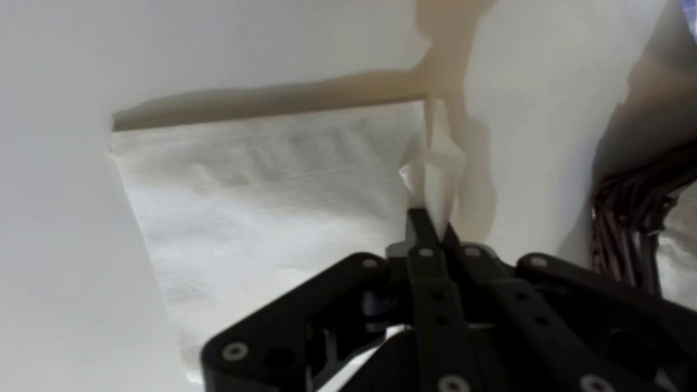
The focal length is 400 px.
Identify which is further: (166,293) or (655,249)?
(166,293)

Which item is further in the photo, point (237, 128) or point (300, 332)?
point (237, 128)

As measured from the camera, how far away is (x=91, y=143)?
14.7 centimetres

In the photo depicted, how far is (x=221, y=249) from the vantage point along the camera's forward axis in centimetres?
17.2

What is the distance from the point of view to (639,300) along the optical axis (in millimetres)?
102

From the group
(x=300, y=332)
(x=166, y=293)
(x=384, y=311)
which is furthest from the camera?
(x=166, y=293)

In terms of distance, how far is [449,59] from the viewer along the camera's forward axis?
0.167 metres

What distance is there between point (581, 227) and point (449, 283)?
0.490 feet

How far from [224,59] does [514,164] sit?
138 mm

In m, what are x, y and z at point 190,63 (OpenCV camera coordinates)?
(-0.058, -0.049, 0.145)

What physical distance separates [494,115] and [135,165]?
152mm

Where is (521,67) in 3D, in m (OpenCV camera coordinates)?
(0.075, -0.057, 0.176)

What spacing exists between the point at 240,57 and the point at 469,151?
0.349ft

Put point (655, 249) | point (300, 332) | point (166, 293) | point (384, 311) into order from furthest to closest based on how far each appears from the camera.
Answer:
point (166, 293), point (655, 249), point (384, 311), point (300, 332)

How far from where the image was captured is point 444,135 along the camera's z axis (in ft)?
0.565

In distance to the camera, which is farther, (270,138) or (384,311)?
(270,138)

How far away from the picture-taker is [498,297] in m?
0.097

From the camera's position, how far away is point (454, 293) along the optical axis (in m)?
0.099

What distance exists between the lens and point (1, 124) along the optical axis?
0.138 m

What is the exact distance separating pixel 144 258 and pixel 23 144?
0.194 ft

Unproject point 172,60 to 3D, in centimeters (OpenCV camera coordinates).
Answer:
(-6.4, -4.9, 14.4)

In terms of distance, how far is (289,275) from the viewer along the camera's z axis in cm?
18.2

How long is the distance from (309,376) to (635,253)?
0.149 meters
